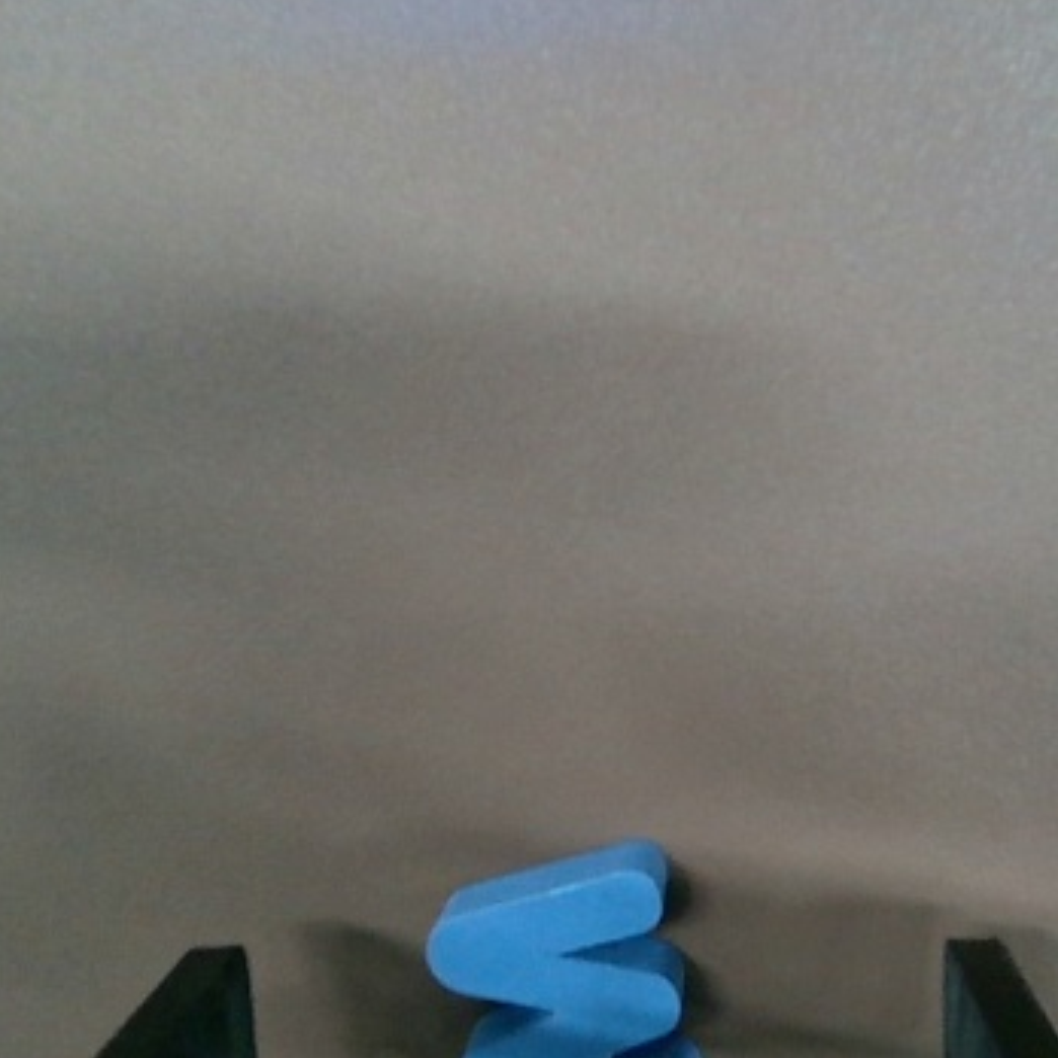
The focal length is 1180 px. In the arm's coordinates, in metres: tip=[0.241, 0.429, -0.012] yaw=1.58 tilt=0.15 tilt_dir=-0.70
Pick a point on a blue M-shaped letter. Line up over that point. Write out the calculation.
Blue M-shaped letter: at (576, 992)
Spot straight below the gripper: (600, 958)
Error right in the picture ≈ -0.001 m
Error up in the picture ≈ 0.004 m
Picture right, in the arm's axes = (cos(yaw), sin(yaw)) = (cos(1.58), sin(1.58)) = (-0.009, 1.000)
Picture up, in the arm's axes = (-sin(yaw), cos(yaw)) = (-1.000, -0.009)
Move = error right * picture right + error up * picture up = -0.001 * (-0.009, 1.000) + 0.004 * (-1.000, -0.009) = (-0.004, -0.001) m
New position = tip + move = (0.241, 0.429) + (-0.004, -0.001) = (0.237, 0.428) m
Distance to move = sqrt((-0.004)^2 + (-0.001)^2) = 0.004 m
Already lined up (within 0.02 m)? 0.004 < 0.02, so yes
